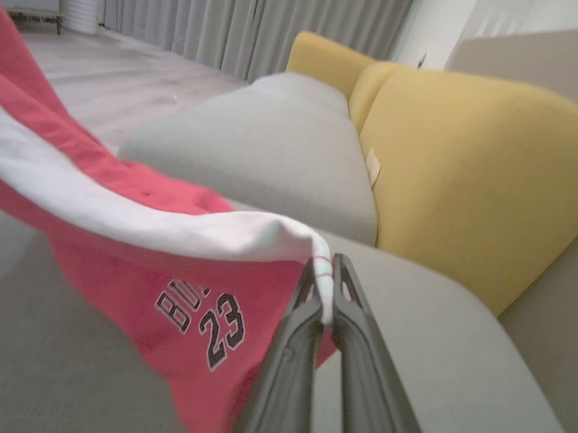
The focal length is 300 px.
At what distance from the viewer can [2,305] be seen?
20.8cm

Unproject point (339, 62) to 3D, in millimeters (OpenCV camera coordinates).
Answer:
(425, -1286, 2545)

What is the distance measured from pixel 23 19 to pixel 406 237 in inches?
135.58

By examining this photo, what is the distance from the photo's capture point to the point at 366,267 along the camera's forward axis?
0.393 m

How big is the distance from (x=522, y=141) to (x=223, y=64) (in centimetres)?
363.0

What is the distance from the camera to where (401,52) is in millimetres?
2730

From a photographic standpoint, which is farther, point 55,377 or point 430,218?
point 430,218

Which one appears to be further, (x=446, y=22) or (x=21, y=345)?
(x=446, y=22)

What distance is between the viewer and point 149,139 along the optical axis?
62.0 cm

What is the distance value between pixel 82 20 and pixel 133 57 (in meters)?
0.638

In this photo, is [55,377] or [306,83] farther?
[306,83]

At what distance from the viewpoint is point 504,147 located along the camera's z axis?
445mm

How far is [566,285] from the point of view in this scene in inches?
19.34

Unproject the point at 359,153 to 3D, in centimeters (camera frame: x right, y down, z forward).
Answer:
(24.9, -22.3, 103.8)

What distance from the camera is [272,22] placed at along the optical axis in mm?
3281

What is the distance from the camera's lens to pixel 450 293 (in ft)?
1.383

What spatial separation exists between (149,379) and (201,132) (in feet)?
1.839
